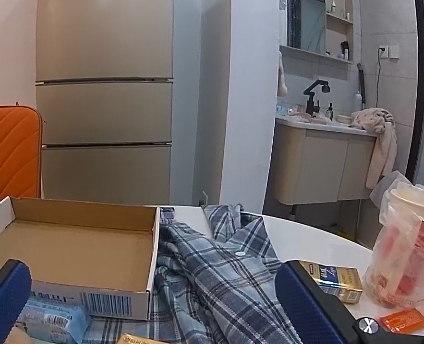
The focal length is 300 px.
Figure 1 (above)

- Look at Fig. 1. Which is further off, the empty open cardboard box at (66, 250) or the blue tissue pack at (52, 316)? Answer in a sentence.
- The empty open cardboard box lies farther out.
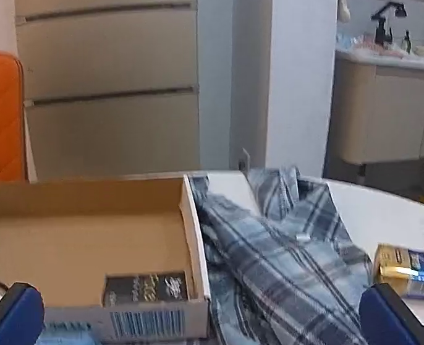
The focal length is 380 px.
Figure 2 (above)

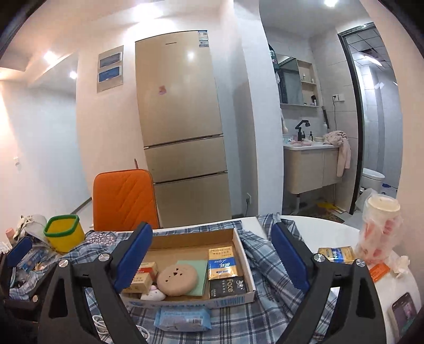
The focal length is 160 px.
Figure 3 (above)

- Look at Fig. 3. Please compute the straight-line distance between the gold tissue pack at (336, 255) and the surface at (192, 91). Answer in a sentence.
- The distance is about 106.2 centimetres.
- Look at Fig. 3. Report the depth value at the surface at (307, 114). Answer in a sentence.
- That's 156.1 centimetres.
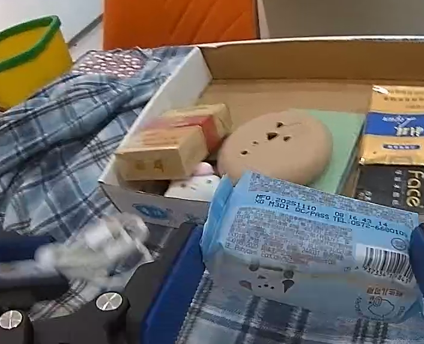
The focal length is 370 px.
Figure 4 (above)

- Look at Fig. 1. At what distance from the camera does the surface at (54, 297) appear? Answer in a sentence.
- The camera is 23.2 centimetres from the surface at (54, 297).
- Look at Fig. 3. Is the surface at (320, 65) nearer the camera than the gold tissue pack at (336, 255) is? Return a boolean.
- false
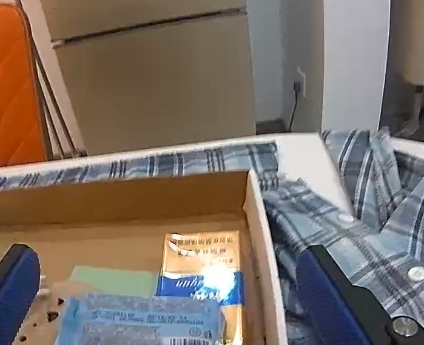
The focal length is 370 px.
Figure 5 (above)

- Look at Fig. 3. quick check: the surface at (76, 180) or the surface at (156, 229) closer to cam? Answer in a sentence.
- The surface at (156, 229) is in front.
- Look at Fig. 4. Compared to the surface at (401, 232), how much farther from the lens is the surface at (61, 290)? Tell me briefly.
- Close to 6.2 centimetres.
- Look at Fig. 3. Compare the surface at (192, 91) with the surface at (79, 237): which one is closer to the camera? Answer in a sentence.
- The closer one is the surface at (79, 237).
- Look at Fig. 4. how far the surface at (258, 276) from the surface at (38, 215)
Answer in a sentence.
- That's roughly 23.8 centimetres.
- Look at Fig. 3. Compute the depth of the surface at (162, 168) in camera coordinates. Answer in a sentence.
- The camera is 102.6 centimetres from the surface at (162, 168).
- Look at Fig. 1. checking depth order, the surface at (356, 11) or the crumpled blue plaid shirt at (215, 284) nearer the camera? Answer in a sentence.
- The nearer one is the crumpled blue plaid shirt at (215, 284).
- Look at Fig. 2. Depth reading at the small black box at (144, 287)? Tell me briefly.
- 27.1 centimetres or so.
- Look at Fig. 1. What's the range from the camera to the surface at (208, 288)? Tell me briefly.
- 27.5 centimetres from the camera.
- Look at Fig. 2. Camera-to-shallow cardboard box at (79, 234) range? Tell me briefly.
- Roughly 36.2 centimetres from the viewpoint.
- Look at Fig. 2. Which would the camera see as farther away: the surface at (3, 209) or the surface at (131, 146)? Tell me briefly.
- Looks like the surface at (131, 146).
